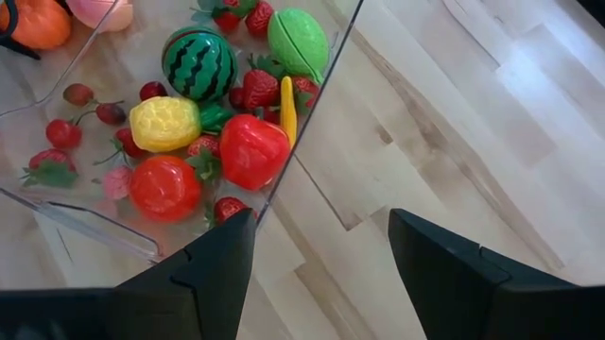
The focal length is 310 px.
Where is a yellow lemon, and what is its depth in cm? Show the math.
Pixel: (166, 123)
Endpoints: (165, 96), (165, 152)
Apparent size = 152 - 96 = 56 px
Physical size: about 4.6 cm
Distance from the camera = focal length * physical size / apparent size = 310 * 4.6 / 56 = 25.5 cm
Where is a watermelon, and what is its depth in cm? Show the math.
Pixel: (198, 61)
Endpoints: (181, 95), (217, 34)
Apparent size = sqrt((217 - 181)^2 + (95 - 34)^2) = 71 px
Physical size: about 5.9 cm
Distance from the camera = focal length * physical size / apparent size = 310 * 5.9 / 71 = 25.8 cm
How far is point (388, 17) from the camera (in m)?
0.326
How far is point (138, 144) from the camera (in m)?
0.244
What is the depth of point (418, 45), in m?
0.319
